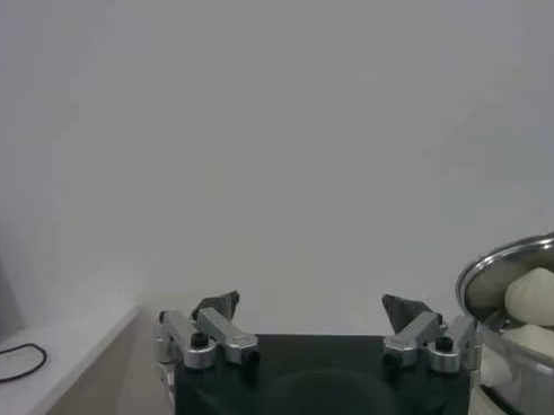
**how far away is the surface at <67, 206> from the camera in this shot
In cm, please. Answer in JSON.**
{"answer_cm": 65.8}

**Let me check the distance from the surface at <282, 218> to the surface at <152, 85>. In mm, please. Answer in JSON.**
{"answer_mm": 305}

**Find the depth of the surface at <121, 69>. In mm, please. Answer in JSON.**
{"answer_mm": 614}

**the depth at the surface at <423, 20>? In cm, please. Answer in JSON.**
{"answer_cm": 56.9}

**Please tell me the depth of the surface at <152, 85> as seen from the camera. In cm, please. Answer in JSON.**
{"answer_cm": 61.5}

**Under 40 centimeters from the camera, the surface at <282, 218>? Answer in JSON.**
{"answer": false}

